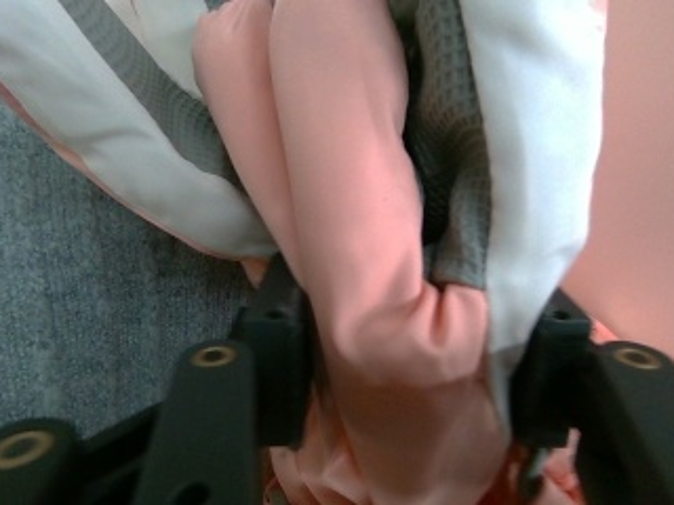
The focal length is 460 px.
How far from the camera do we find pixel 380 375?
0.231ft

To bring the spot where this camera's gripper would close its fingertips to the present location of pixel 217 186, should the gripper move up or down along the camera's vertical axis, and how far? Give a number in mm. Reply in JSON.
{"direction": "up", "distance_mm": 20}

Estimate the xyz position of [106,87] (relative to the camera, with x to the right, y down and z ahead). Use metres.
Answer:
(-0.036, -0.026, 0.072)

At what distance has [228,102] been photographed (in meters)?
0.076

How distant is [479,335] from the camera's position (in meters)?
0.070

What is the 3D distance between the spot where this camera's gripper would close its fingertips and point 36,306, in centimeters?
10.2

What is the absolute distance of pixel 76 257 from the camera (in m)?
0.138

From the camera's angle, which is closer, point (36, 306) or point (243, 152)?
point (243, 152)

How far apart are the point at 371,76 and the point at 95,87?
0.042m

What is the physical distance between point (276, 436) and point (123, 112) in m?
0.059

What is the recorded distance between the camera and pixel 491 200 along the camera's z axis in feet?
0.223

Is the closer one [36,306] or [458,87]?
[458,87]

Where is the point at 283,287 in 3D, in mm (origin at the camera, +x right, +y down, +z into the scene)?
(-9, 6, 82)

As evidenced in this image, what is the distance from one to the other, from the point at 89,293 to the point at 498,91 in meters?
0.126

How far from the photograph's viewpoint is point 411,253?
70mm

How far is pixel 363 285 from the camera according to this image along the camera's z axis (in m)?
0.069

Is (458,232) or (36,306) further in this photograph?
(36,306)

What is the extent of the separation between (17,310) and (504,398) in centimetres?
13.0

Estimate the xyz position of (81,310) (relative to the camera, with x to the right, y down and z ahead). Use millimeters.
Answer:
(-75, 17, 137)

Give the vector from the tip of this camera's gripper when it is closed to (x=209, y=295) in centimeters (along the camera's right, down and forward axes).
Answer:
(-5.4, 0.6, 3.2)

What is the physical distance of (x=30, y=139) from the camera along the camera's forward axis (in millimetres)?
138

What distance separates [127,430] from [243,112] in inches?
2.03

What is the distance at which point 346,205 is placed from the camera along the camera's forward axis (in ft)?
0.223

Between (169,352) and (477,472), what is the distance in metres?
0.099

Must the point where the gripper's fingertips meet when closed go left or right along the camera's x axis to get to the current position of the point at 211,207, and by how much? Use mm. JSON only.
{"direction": "left", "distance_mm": 37}
